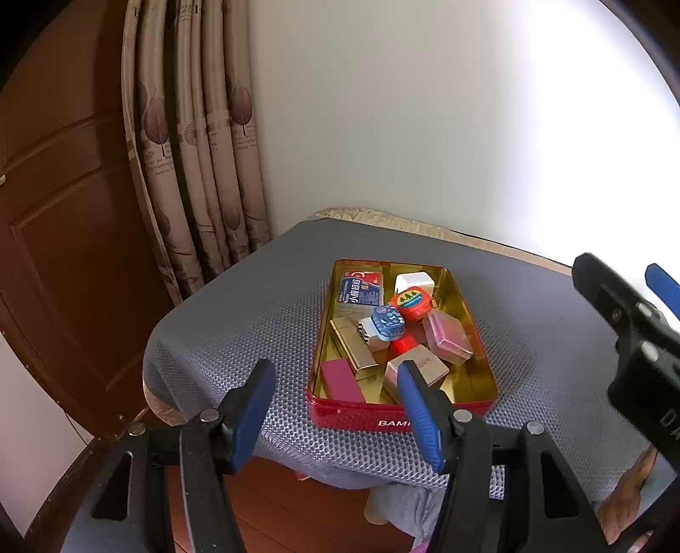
Where along the depth axis is the blue spotted round case, counting from the camera? 0.289 metres.
Where along the depth axis is the maroon block, counting from the camera? 0.261 metres.
What's the camera's distance to the white plastic cube seen at (415,282)? 0.364 metres.
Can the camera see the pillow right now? No.
